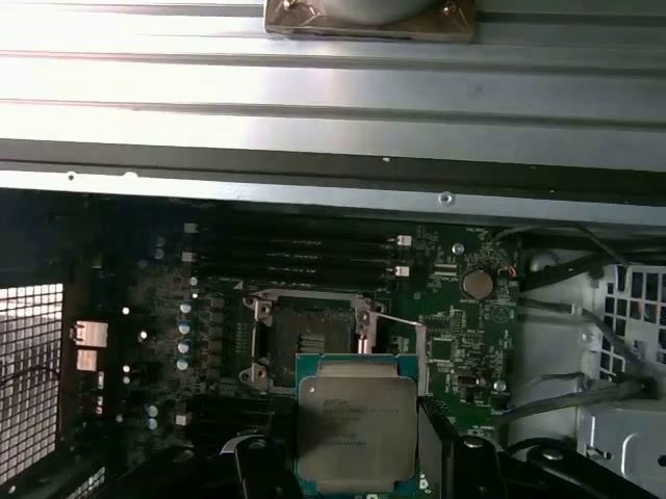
1. Is the point at 319,132 more distant from the camera than 0.5 metres? Return a boolean.
False
2. Let me know the depth of the cpu at pixel 356,421. I need it in m.
0.143
3. Which is nearer to us in this shot, the point at 276,128 or the point at 565,206?
point at 565,206
4. How far is the point at 510,406 from where the picture was taken? I need it in m.
0.288
5. What's the distance to the point at 221,220 from the camera position? I need it in m.
0.301
